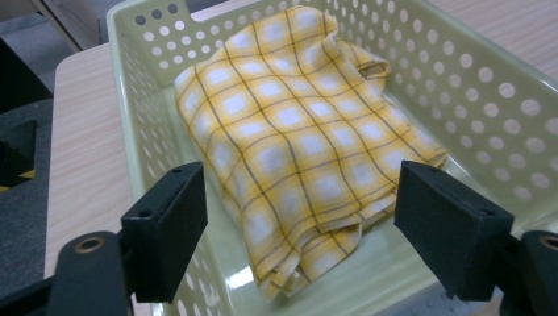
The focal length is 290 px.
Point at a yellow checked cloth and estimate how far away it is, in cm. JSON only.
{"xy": [303, 141], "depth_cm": 18.2}
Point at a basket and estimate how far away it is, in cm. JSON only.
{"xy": [471, 95], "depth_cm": 18.0}
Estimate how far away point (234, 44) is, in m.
0.233
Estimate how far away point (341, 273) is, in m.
0.180
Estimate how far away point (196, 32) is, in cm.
27.7
